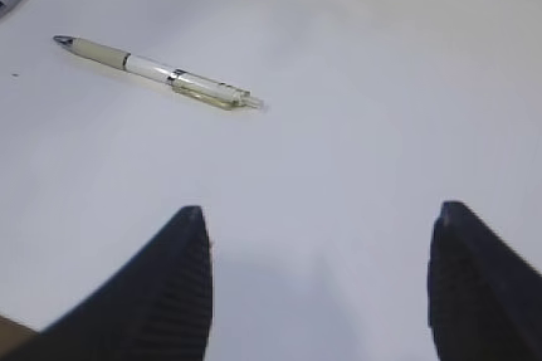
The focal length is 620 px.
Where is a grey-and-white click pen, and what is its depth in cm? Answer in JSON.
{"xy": [223, 96], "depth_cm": 39.7}
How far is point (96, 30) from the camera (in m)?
0.432
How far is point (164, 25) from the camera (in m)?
0.439
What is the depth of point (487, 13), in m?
0.471
